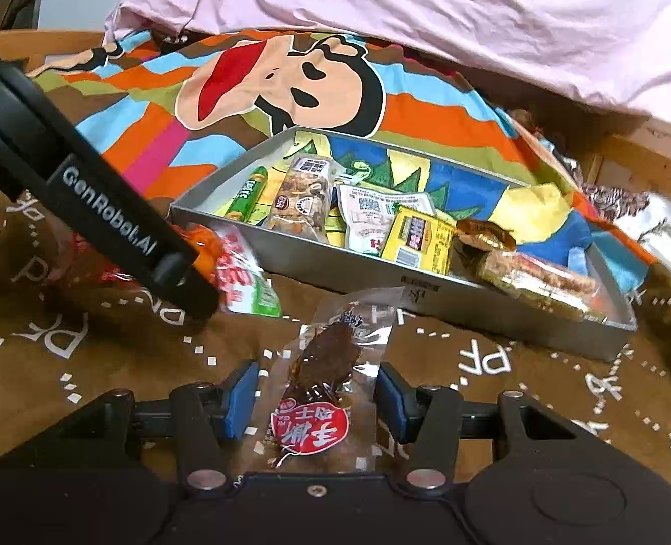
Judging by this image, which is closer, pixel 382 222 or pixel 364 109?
pixel 382 222

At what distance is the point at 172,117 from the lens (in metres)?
0.405

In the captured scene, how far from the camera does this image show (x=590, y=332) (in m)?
0.207

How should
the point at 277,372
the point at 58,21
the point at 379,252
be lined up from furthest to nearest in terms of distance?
the point at 58,21
the point at 379,252
the point at 277,372

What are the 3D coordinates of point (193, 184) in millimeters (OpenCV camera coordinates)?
(-120, -76, 298)

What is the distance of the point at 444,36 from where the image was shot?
1.921ft

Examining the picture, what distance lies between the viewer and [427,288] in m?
0.227

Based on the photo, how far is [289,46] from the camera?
557 millimetres

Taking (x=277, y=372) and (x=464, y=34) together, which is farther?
(x=464, y=34)

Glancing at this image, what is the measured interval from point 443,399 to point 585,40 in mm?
770

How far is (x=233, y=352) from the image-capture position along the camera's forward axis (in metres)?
0.166

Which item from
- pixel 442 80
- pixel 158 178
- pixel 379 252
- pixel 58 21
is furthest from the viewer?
pixel 58 21

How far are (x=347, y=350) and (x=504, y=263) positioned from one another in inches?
4.55

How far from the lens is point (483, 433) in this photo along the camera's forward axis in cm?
8.9

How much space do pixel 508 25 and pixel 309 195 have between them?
1.954 ft

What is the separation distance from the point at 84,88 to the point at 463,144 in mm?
528

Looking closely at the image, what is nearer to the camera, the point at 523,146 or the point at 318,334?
the point at 318,334

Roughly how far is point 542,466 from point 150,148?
0.413 metres

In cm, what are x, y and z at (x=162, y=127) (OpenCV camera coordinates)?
(-20.2, -17.3, 38.5)

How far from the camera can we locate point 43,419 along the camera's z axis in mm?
92

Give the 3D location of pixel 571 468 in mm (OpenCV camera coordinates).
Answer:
(45, 36, 53)

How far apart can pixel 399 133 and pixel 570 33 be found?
0.439 meters

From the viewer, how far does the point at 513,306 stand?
215mm
